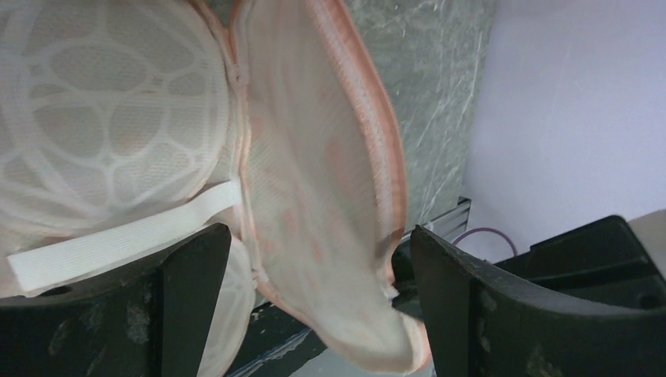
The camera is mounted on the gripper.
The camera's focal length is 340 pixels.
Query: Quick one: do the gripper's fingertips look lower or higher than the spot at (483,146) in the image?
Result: The gripper's fingertips are lower in the image.
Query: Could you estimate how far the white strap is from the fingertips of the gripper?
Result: 0.153 metres away.
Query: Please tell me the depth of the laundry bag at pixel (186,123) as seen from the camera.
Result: 0.239 metres or so.
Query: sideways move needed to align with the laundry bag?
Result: Maybe 0.098 metres left.
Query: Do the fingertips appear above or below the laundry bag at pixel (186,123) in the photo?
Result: In the photo, the fingertips are below the laundry bag at pixel (186,123).
